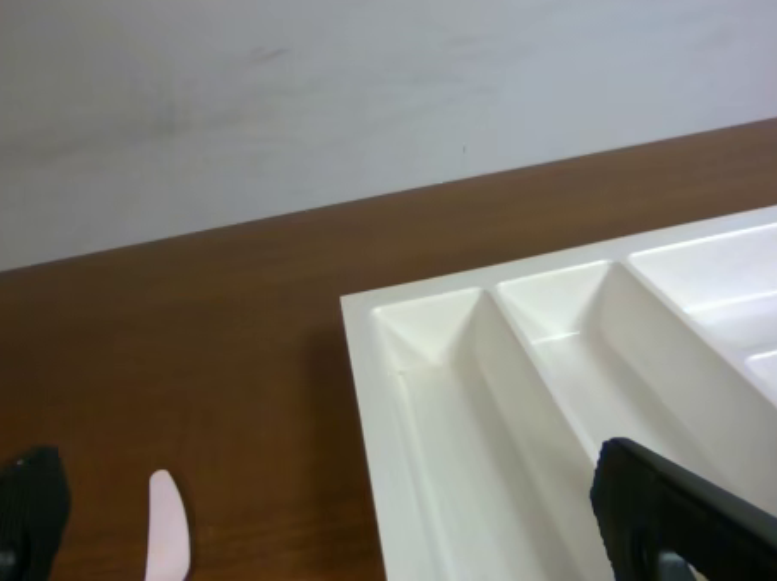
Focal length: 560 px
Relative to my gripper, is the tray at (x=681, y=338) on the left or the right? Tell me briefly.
Right, that's it.
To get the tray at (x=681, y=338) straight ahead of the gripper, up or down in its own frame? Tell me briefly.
Move the gripper down.
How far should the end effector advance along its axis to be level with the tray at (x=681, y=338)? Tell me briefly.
It's 17.0 centimetres.
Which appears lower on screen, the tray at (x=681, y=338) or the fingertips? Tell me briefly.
The fingertips are lower in the frame.
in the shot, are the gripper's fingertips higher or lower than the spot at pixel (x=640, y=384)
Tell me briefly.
In the shot, the gripper's fingertips appear lower than the spot at pixel (x=640, y=384).
